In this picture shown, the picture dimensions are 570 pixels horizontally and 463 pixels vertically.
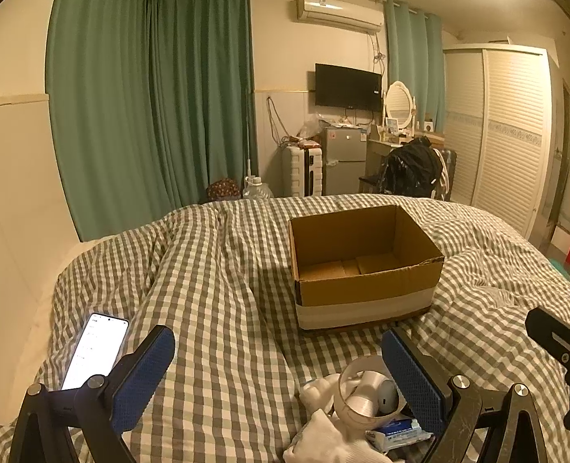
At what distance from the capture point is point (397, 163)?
4.676 feet

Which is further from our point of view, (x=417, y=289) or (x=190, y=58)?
(x=190, y=58)

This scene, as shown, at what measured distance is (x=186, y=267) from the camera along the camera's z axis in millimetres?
351

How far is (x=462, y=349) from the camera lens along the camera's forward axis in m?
0.218

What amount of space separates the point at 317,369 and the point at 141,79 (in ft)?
7.120

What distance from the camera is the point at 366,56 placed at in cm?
198.5

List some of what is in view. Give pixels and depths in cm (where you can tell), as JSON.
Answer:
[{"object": "tape roll", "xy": [363, 397], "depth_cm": 22.6}, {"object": "open cardboard box", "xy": [363, 268]}, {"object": "blue-and-white packet", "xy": [398, 431], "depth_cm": 15.8}, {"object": "checked quilt", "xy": [221, 303], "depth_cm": 32.2}, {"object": "white glove", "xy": [340, 454], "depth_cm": 15.2}, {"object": "lit phone", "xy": [96, 355], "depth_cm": 23.1}]

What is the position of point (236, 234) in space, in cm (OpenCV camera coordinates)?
(-9.7, 0.5, 50.3)

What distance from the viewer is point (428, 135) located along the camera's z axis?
2.058 meters

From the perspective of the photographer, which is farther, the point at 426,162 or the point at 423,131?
the point at 423,131

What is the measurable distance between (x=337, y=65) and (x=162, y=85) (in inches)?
62.83

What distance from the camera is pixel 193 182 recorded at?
7.401ft

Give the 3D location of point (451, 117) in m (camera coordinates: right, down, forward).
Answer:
(1.916, -1.372, 2.239)

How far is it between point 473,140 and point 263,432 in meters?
2.967

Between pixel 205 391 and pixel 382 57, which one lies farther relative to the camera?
pixel 382 57

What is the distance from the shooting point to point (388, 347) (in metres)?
0.095

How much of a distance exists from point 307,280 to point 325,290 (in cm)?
2.6

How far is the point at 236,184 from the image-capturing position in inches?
92.04
